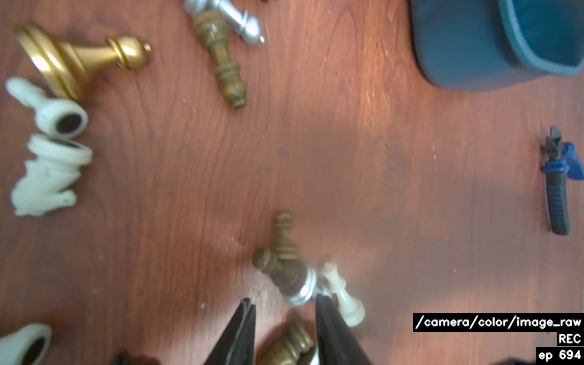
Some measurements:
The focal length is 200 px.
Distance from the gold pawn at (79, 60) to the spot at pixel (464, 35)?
23.5 centimeters
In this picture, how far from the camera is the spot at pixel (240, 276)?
12.2 centimeters
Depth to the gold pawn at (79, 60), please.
8.3 centimeters
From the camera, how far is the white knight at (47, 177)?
8.1 centimeters
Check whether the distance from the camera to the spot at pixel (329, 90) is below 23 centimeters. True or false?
True
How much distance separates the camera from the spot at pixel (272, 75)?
13.3 centimeters
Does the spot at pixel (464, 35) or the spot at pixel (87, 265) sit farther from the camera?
The spot at pixel (464, 35)
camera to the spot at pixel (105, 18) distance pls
9.7 centimeters
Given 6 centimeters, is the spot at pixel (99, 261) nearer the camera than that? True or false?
False
